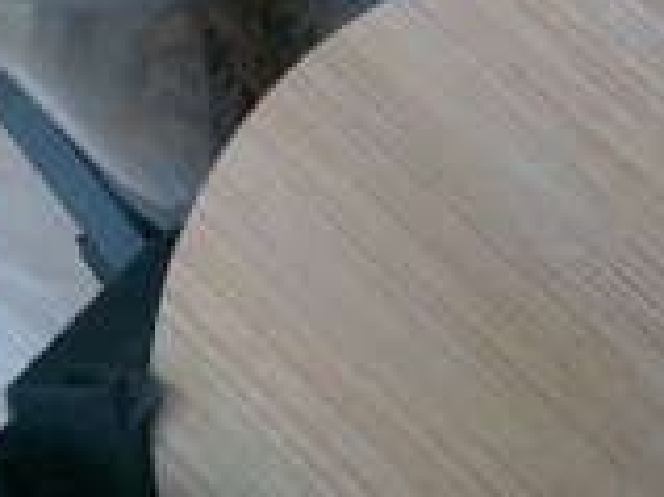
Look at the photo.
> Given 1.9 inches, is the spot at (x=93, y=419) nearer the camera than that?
nope
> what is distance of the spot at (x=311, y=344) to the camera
~2.9 inches
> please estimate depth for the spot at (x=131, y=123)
~5.0 inches
